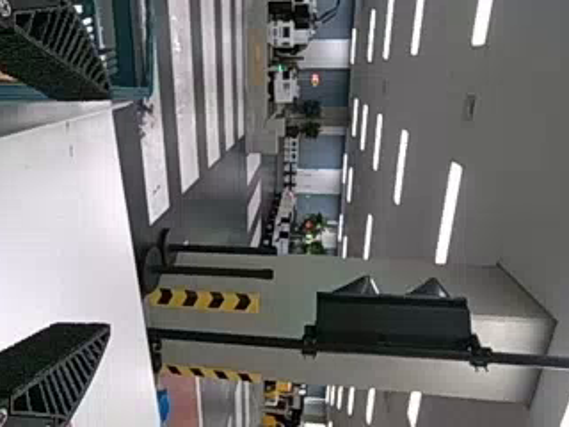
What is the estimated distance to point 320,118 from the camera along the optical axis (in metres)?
14.204

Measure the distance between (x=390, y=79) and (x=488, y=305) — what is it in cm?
598.1

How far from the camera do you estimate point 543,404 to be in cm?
266.0

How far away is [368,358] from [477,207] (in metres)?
1.861

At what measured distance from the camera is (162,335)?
1879mm

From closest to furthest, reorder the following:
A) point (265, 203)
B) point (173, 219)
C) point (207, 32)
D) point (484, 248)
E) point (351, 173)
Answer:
point (173, 219) → point (484, 248) → point (207, 32) → point (265, 203) → point (351, 173)

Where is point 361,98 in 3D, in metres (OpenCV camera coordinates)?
(2.180, -3.281, 11.153)

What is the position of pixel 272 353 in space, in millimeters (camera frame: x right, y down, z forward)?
(-89, 1015, 2808)

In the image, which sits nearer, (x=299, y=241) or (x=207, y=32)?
(x=207, y=32)

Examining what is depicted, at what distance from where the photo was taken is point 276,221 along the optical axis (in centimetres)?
1066.0

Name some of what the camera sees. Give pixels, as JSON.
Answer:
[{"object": "silver screw", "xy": [2, 417]}]

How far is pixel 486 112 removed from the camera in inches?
141.61

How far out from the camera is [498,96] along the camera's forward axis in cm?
339.2

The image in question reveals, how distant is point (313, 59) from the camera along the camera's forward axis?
45.266ft

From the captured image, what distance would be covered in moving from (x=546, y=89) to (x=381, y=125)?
572.9cm

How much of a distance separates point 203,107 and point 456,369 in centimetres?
320.2

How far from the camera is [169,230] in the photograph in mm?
3065

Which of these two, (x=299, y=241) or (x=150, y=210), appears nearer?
(x=150, y=210)
